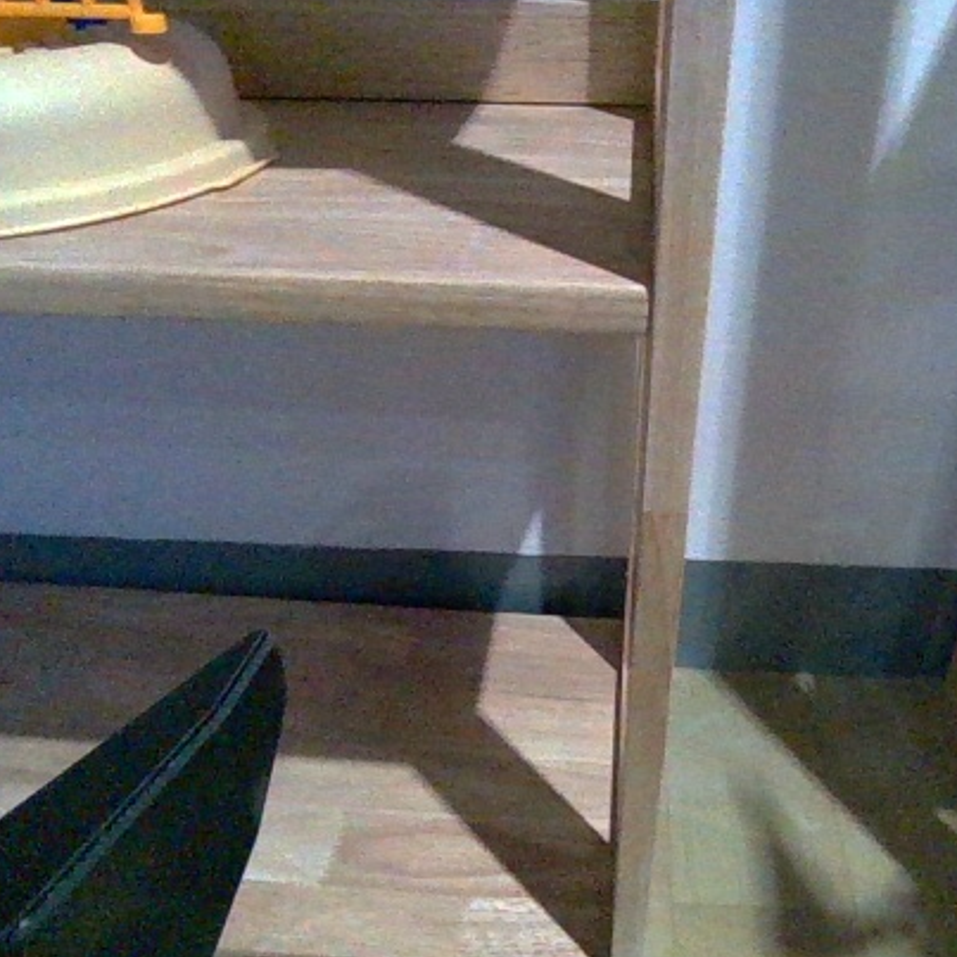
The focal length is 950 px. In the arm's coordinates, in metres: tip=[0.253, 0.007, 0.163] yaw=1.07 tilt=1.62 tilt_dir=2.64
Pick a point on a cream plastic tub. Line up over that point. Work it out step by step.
Cream plastic tub: at (5, 117)
Where the gripper would land: below the picture
Gap right in the picture ≈ -0.204 m
Gap up in the picture ≈ 0.264 m
Picture right, in the arm's axes = (cos(yaw), sin(yaw)) = (cos(1.07), sin(1.07)) = (0.480, 0.877)
Picture up, in the arm's axes = (-sin(yaw), cos(yaw)) = (-0.877, 0.480)
Move = gap right × picture right + gap up × picture up = -0.204 × (0.480, 0.877) + 0.264 × (-0.877, 0.480) = (-0.329, -0.052) m
New position = tip + move = (0.253, 0.007) + (-0.329, -0.052) = (-0.076, -0.045) m
Distance to move = √((-0.329)² + (-0.052)²) = 0.333 m
Lined up to begin with (within 0.02 m)? 0.333 ≥ 0.02, so no
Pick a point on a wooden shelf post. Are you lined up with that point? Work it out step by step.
Wooden shelf post: at (658, 490)
Where the gripper would land: below the picture
Gap right in the picture ≈ 0.025 m
Gap up in the picture ≈ 0.215 m
Picture right, in the arm's axes = (cos(yaw), sin(yaw)) = (cos(1.07), sin(1.07)) = (0.480, 0.877)
Picture up, in the arm's axes = (-sin(yaw), cos(yaw)) = (-0.877, 0.480)
Move = gap right × picture right + gap up × picture up = 0.025 × (0.480, 0.877) + 0.215 × (-0.877, 0.480) = (-0.177, 0.125) m
New position = tip + move = (0.253, 0.007) + (-0.177, 0.125) = (0.076, 0.132) m
Distance to move = √((-0.177)² + 0.125²) = 0.217 m
Lined up (within 0.02 m)? 0.217 ≥ 0.02, so no
